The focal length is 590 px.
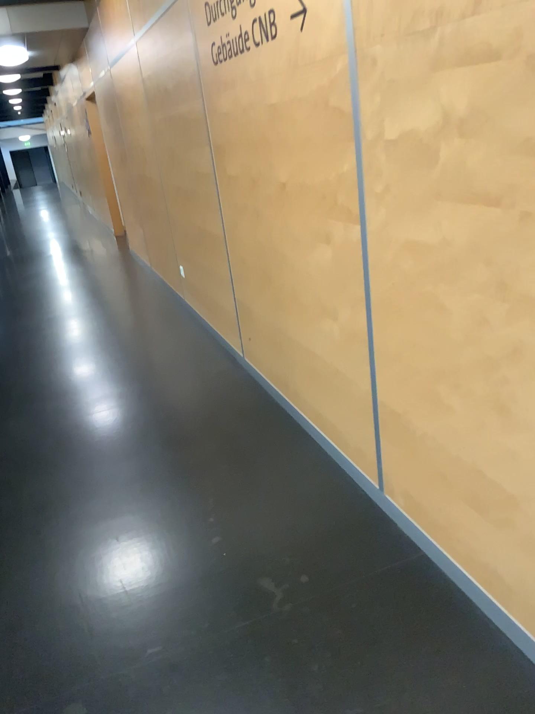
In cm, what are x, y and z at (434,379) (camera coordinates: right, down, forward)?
(48, 9, 169)

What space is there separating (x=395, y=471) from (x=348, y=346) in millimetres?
480

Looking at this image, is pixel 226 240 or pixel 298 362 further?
pixel 226 240

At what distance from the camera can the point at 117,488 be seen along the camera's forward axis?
2596mm

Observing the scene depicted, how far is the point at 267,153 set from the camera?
2465mm

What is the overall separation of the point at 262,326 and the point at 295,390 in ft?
1.40

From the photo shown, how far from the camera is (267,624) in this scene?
1791mm

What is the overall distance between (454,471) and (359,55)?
3.93ft

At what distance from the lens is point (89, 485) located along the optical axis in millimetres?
2645

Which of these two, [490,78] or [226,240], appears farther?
[226,240]

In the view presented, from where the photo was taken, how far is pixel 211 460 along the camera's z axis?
2.73 m

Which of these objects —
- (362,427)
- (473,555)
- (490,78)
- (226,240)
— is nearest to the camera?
(490,78)

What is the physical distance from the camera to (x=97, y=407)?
3.42 meters

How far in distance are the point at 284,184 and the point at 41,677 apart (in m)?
1.89

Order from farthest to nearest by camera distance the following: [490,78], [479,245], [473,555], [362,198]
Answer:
[362,198], [473,555], [479,245], [490,78]

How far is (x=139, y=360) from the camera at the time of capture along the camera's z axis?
4.04 m

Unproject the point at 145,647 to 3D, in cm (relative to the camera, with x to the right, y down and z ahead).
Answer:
(-36, 89, 177)

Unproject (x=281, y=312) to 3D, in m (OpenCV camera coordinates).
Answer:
(0.07, -0.17, 2.79)

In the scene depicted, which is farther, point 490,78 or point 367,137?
point 367,137

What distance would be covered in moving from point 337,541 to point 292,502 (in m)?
0.30

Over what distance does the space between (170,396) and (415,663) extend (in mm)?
2152

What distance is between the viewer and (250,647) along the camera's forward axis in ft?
5.65

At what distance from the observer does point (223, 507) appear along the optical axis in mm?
2377
